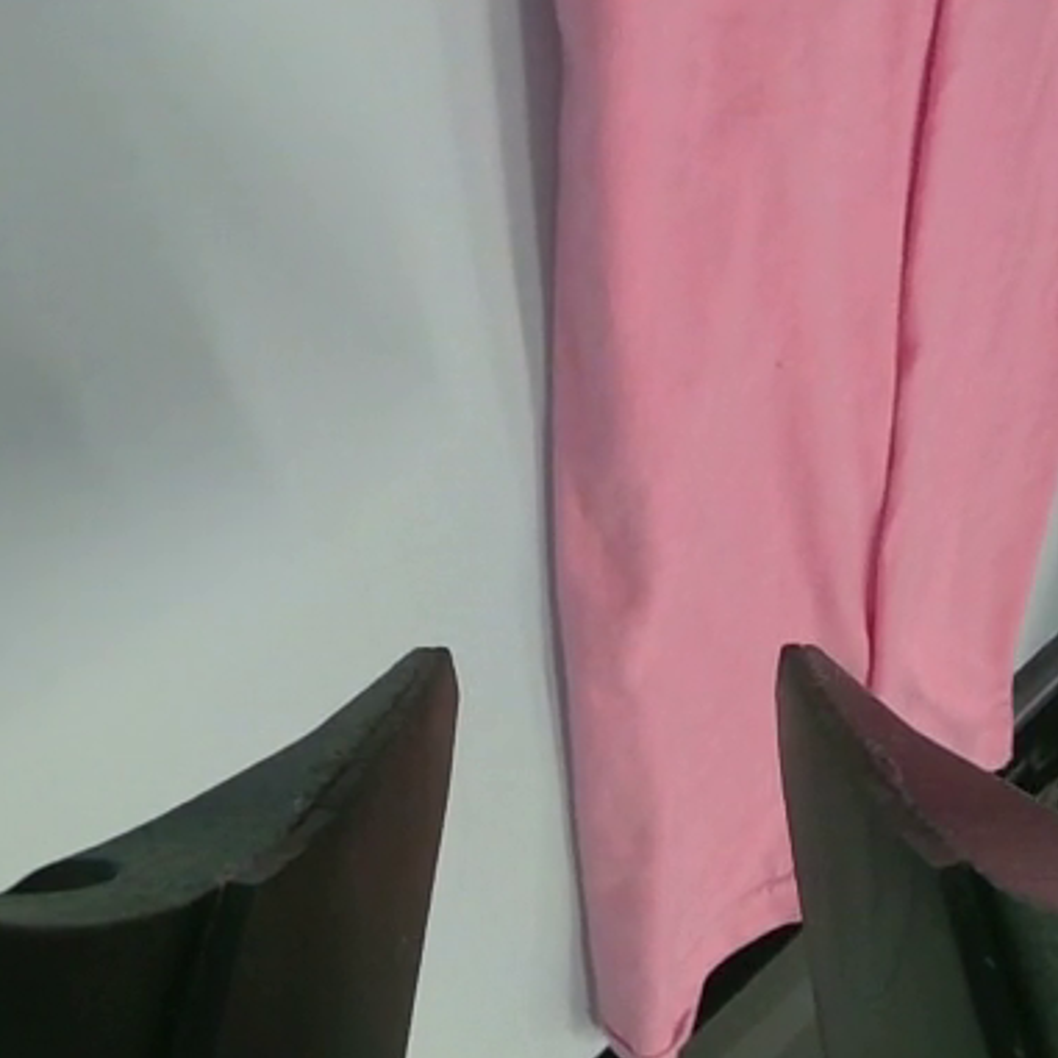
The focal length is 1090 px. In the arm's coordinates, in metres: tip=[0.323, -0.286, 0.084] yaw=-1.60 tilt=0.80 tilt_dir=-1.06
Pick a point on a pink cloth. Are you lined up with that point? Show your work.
Pink cloth: at (865, 90)
Going straight down, the gripper lands at: (350, 485)
Error right in the image ~ 0.126 m
Error up in the image ~ 0.058 m
Image right, in the arm's axes = (cos(yaw), sin(yaw)) = (cos(-1.60), sin(-1.60)) = (-0.029, -1.000)
Image up, in the arm's axes = (-sin(yaw), cos(yaw)) = (1.000, -0.029)
Move = error right * image right + error up * image up = 0.126 * (-0.029, -1.000) + 0.058 * (1.000, -0.029) = (0.054, -0.128) m
Goal = tip + move = (0.323, -0.286) + (0.054, -0.128) = (0.377, -0.414) m
Distance to move = sqrt(0.054**2 + (-0.128)**2) = 0.139 m
Lined up (within 0.02 m)? 0.139 >= 0.02, so no
